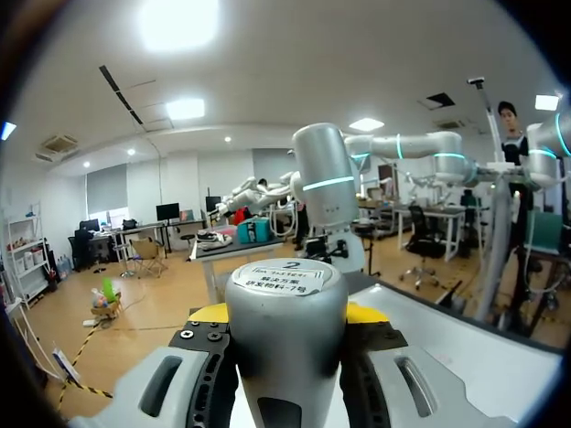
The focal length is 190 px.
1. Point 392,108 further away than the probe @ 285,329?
yes
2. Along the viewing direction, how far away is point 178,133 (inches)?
The depth of point 178,133 is 124.6 in.
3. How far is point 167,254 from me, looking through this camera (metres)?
The distance between the lens and point 167,254 is 4.028 m.
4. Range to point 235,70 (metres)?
In camera coordinates, point 235,70 has a depth of 1.806 m.
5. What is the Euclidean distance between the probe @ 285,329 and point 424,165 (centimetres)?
Point 424,165 lies at a distance from the probe @ 285,329 of about 493.6 cm.
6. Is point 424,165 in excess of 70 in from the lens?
yes
